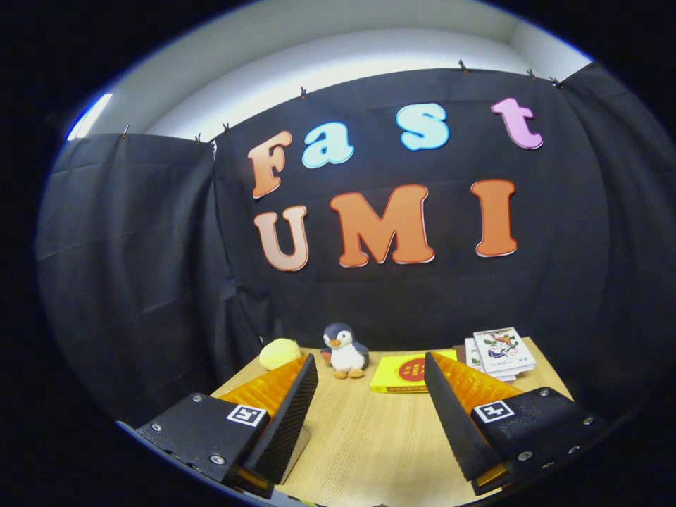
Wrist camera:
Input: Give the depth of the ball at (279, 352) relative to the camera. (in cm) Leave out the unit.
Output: 77.2
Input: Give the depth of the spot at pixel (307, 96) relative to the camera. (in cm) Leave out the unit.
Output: 93.0
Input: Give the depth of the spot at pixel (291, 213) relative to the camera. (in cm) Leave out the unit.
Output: 104.2
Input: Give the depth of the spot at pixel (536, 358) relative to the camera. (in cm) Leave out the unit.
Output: 47.1
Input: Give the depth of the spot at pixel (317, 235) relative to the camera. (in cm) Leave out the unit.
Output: 99.9
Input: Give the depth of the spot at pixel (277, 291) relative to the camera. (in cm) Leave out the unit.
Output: 118.5
